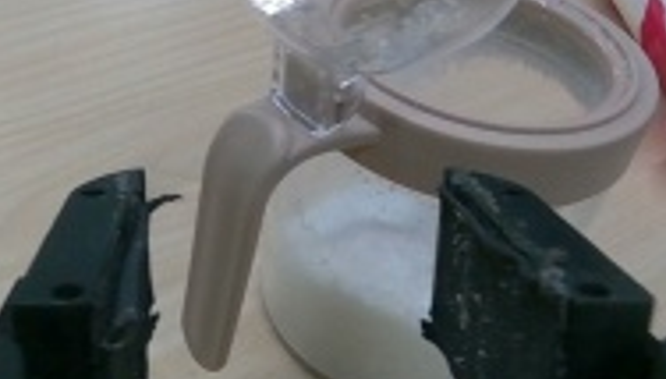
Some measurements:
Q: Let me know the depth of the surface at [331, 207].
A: 18.3 centimetres
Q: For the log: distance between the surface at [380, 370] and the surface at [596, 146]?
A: 8.0 centimetres
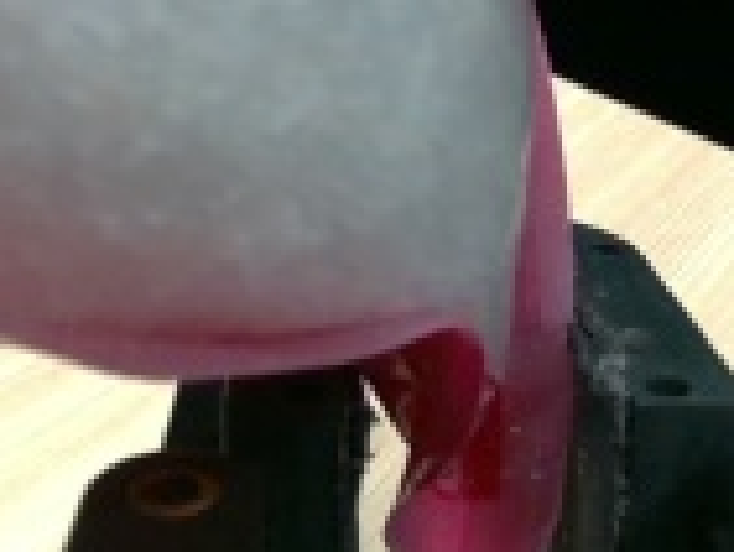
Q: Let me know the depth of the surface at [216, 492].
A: 7.2 centimetres
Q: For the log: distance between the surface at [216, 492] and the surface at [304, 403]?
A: 1.0 centimetres
